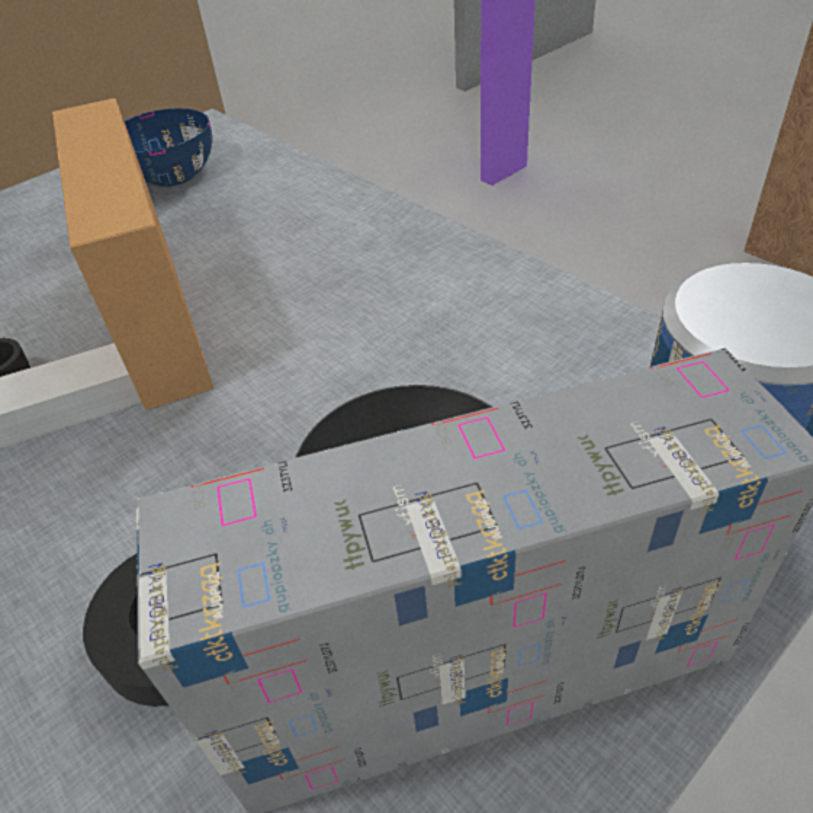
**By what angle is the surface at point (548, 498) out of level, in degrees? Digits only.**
0

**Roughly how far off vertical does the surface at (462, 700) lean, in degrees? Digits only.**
0

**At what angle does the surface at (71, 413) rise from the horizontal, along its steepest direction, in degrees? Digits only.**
90

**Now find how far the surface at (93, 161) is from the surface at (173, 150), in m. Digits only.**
0.191

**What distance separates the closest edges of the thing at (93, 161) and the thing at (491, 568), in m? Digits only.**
0.186

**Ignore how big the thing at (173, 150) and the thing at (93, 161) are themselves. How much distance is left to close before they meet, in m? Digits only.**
0.075

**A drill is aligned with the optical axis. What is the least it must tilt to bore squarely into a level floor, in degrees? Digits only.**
46

